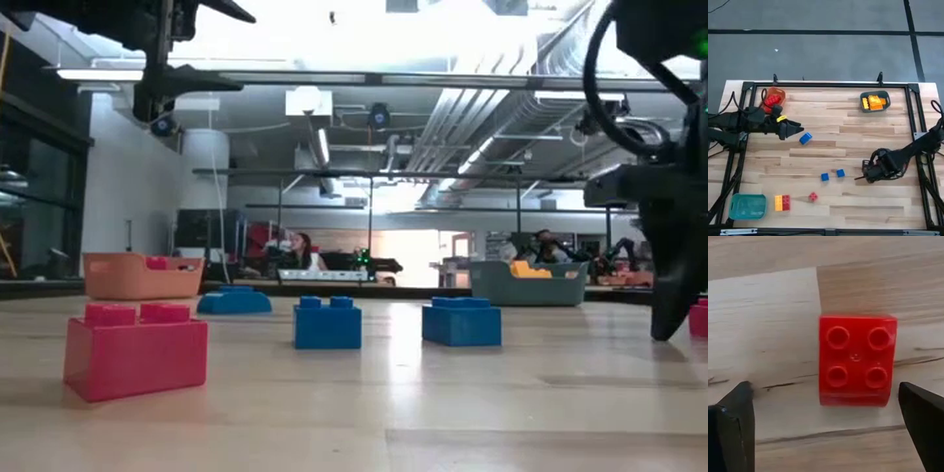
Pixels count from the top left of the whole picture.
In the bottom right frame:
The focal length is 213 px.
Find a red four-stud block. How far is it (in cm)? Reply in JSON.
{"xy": [855, 359], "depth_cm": 9.1}
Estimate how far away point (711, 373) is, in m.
0.115
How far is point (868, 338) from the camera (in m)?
0.088
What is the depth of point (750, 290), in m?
0.104
